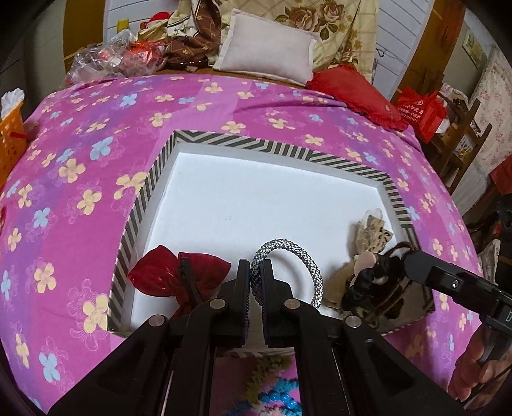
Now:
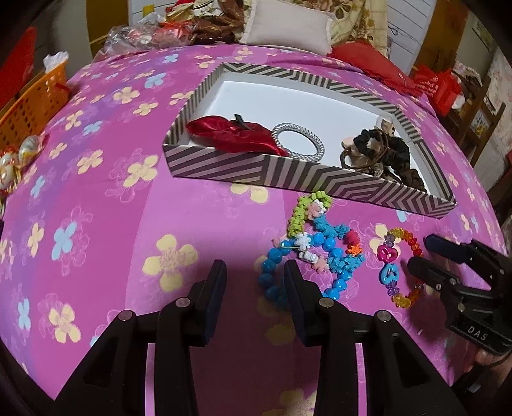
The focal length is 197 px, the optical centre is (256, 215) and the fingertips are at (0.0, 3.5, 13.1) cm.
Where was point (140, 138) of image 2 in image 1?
[87, 258]
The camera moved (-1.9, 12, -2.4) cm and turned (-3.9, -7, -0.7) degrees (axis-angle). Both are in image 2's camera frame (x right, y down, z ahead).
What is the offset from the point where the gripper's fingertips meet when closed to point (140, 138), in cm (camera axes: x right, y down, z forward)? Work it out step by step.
Match in image 1: (87, 258)
Lens distortion: too large to triangulate
Depth ≈ 18.4 cm
Right of the camera ≈ -13.2 cm
Down from the camera ≈ -8.8 cm
Offset = (right, down, depth) - fingertips = (-13.2, -8.8, 18.4) - (0.0, 3.5, 13.1) = (-13.2, -12.3, 5.3) cm
Is that point where the fingertips would close? no
